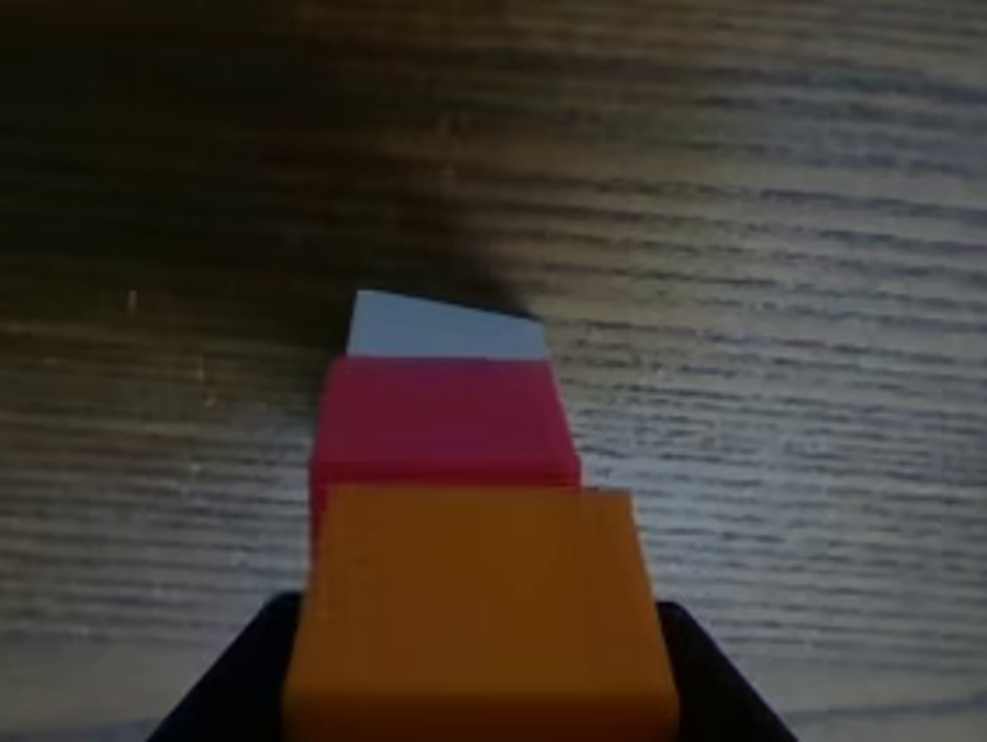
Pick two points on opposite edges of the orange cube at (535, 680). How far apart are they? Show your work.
Real size ≈ 2.6 cm
Endpoints: (288, 680), (670, 680)
Apparent size = 670 - 288 = 382 px
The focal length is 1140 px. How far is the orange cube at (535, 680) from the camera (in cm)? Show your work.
Distance from the camera = focal length · real size / apparent size = 1140 · 2.6 / 382 = 7.8 cm
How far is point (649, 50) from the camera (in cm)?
14.8
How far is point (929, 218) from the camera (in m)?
0.15
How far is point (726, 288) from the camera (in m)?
0.16
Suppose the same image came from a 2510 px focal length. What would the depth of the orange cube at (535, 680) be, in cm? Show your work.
Distance from the camera = focal length · real size / apparent size = 2510 · 2.6 / 382 = 17.1 cm
